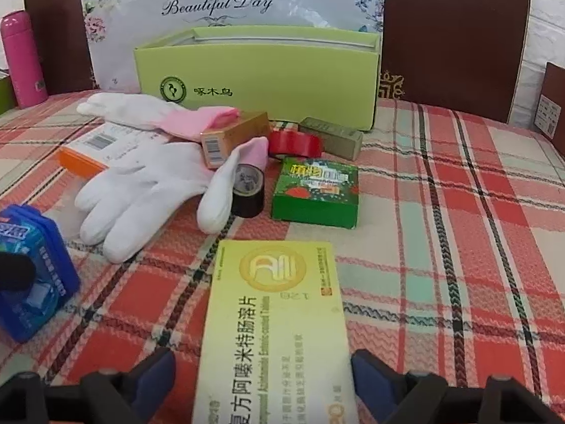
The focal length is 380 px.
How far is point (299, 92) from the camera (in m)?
0.36
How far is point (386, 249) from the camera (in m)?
0.24
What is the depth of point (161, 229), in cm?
26.0
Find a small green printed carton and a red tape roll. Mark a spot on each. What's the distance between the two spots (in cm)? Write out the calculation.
Small green printed carton: at (317, 191), depth ~ 26.1 cm
Red tape roll: at (284, 141), depth ~ 29.8 cm
Difference across the image ~ 5.3 cm
Depth difference = 29.8 - 26.1 = 3.7 cm
Distance = sqrt(difference across the image**2 + depth difference**2) = sqrt(5.3**2 + 3.7**2) = 6.5 cm
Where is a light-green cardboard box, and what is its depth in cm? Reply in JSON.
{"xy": [292, 73], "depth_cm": 35.2}
